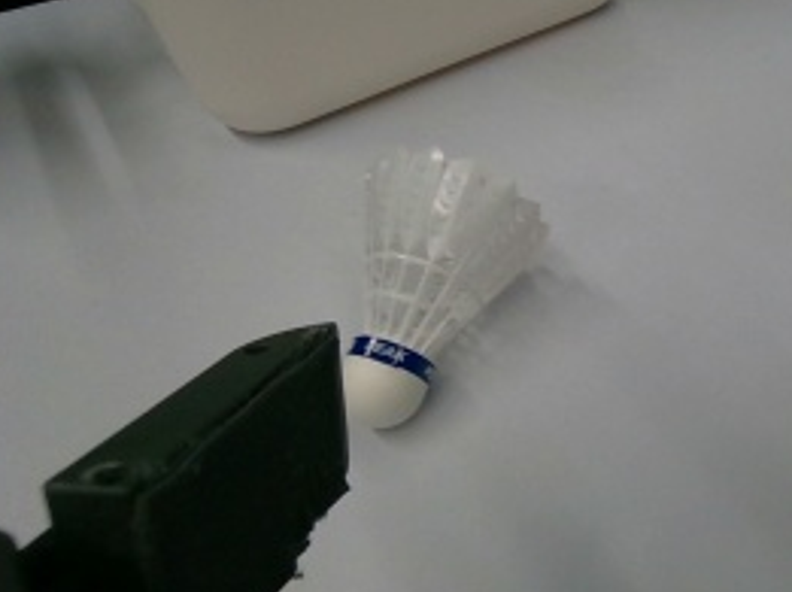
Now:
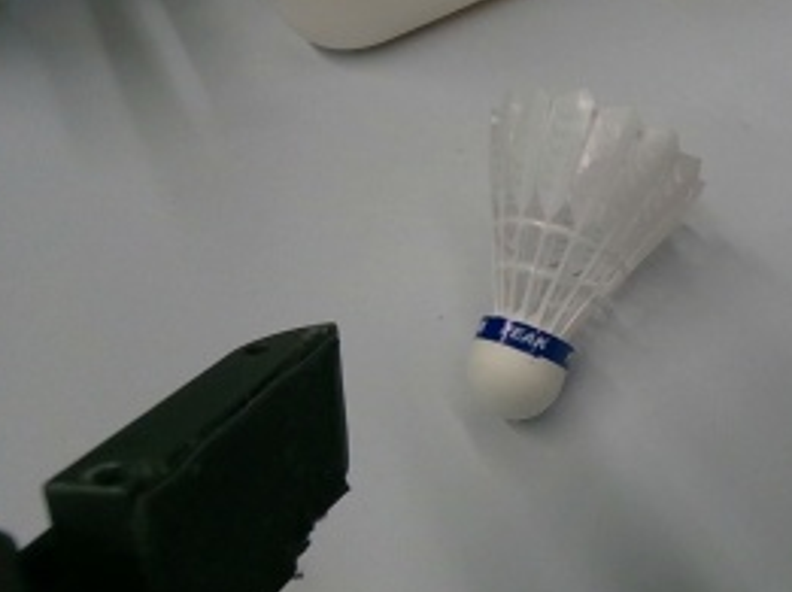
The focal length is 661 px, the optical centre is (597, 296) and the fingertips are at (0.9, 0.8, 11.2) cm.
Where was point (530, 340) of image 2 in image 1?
[391, 353]
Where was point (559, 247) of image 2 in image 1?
[417, 275]
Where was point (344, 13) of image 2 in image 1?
[258, 99]
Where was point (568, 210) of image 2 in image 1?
[424, 245]
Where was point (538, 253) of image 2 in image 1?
[399, 281]
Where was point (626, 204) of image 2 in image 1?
[474, 240]
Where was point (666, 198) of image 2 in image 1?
[510, 236]
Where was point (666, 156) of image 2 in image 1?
[506, 199]
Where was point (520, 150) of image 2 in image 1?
[385, 198]
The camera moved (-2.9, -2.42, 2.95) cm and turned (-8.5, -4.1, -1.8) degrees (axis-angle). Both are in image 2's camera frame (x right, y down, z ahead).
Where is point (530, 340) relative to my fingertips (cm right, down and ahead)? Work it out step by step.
Same point in image 1: (391, 353)
Lens distortion: small
Corrected for the turn = (391, 353) rotated by (8.5, 4.1, 1.8) degrees = (442, 249)
Parallax in y = 249 - 340 = -91 px
Pixels from centre = 249 - 296 = -47 px
Depth = (focal length * move down - pixels from centre * move ahead) / parallax = (661 * (-2.42) - (-47) * 2.95) / (-91) = (-1599.62 - (-138.65)) / (-91) = -1460.97 / (-91) = 16.1 cm
Right of the camera = (x - centre x) * depth / focal length = (530 - 597) * 16.1 / 661 = -1.6 cm
Down from the camera = (y - centre y) * depth / focal length = (340 - 296) * 16.1 / 661 = 1.1 cm
From the fingertips = (right, down, depth) - fingertips = (-1.6, 1.1, 16.1) - (0.9, 0.8, 11.2) = (-2.5, 0.3, 4.9) cm
Between the fingers? no
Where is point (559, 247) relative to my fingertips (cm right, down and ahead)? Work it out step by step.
Same point in image 1: (417, 275)
Lens distortion: small
Corrected for the turn = (417, 275) rotated by (8.5, 4.1, 1.8) degrees = (467, 172)
Parallax in x = 467 - 559 = -92 px
Pixels from centre = 467 - 597 = -130 px
Depth = (focal length * move right - pixels from centre * move ahead) / parallax = (661 * (-2.9) - (-130) * 2.95) / (-92) = (-1916.9 - (-383.5)) / (-92) = -1533.4 / (-92) = 16.7 cm
Right of the camera = (x - centre x) * depth / focal length = (559 - 597) * 16.7 / 661 = -1.0 cm
Down from the camera = (y - centre y) * depth / focal length = (247 - 296) * 16.7 / 661 = -1.2 cm
From the fingertips = (right, down, depth) - fingertips = (-1.0, -1.2, 16.7) - (0.9, 0.8, 11.2) = (-1.9, -2.0, 5.5) cm
Between the fingers? no
